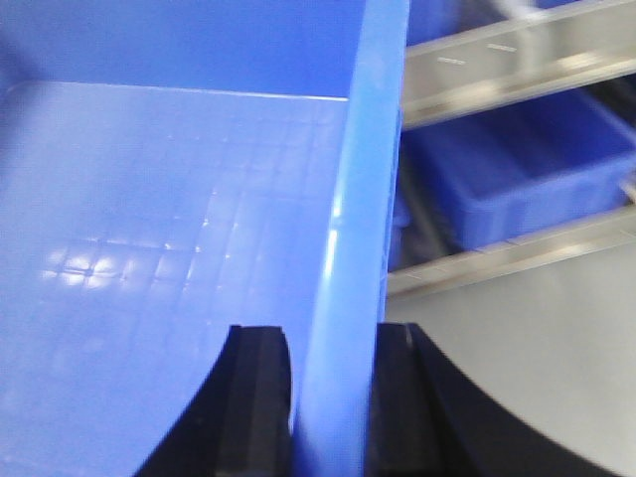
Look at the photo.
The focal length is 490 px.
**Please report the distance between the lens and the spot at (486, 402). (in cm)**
8 cm.

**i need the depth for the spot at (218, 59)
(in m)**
0.34 m.

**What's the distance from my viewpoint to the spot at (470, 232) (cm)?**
101 cm.

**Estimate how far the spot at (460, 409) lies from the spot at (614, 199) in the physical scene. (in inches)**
47 in.

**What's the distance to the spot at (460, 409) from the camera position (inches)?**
3 in.

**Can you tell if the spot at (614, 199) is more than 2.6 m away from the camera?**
No.

